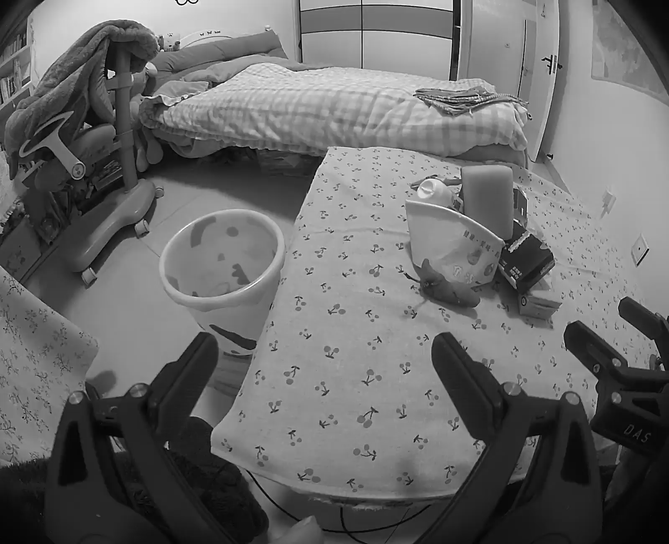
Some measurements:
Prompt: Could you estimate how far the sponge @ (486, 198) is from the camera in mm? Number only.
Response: 233

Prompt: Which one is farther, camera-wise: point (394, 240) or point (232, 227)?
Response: point (232, 227)

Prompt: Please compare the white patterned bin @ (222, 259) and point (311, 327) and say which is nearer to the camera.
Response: point (311, 327)

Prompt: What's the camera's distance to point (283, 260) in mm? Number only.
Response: 325

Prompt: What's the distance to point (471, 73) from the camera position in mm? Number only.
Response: 1969

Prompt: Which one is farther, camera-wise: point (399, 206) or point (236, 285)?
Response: point (236, 285)

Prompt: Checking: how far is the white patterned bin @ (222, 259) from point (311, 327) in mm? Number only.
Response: 279

